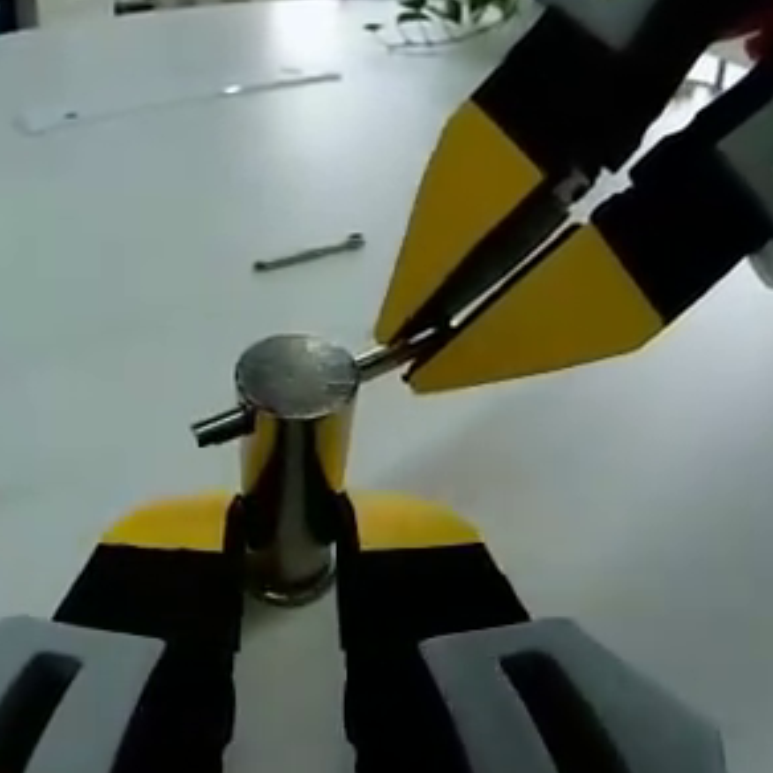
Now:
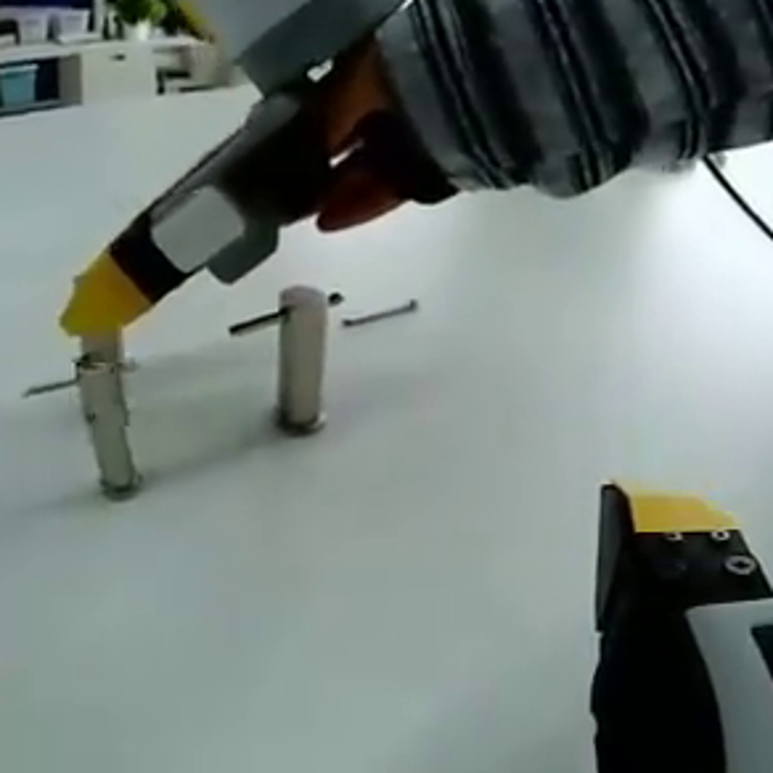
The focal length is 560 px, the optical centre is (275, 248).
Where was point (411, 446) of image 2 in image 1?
hidden
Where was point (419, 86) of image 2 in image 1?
moved
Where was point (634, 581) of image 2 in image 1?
on the gripper
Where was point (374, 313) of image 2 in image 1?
[301, 254]
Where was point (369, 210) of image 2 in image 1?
moved
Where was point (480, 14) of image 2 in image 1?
moved
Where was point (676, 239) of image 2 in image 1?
hidden
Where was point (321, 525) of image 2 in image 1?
hidden
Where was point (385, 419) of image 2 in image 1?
hidden
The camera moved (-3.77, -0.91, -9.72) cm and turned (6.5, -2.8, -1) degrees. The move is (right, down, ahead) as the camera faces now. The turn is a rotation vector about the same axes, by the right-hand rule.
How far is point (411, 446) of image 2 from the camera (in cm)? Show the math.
Match in image 1: hidden, so can't triangulate
Estimated depth ≈ 23.1 cm
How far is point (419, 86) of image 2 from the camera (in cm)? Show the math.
Match in image 1: it moved, so can't triangulate
Estimated depth ≈ 17.7 cm
